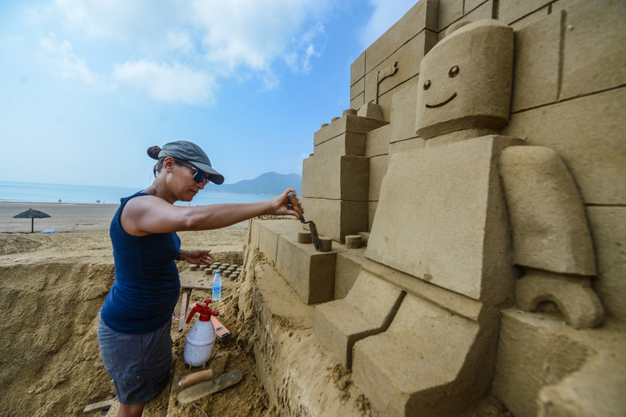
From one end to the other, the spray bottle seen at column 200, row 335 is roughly 0.310 m.
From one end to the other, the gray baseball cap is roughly 0.253 m.
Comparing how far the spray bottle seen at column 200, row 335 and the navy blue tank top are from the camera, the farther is the spray bottle.
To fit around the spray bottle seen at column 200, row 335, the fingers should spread 0.125 m.
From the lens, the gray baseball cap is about 1.157 m away.
